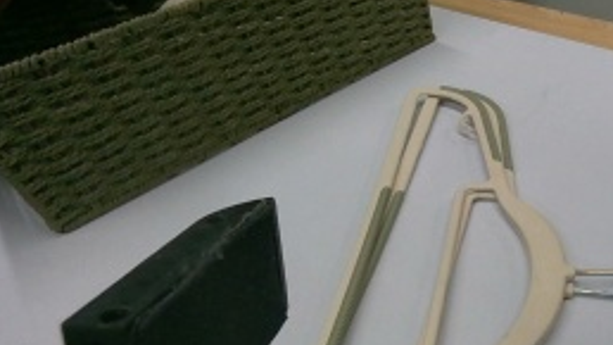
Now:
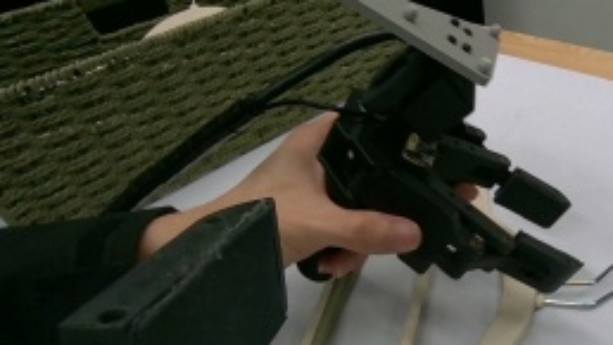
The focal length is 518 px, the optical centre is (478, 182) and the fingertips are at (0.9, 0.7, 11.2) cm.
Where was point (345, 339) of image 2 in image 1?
[367, 324]
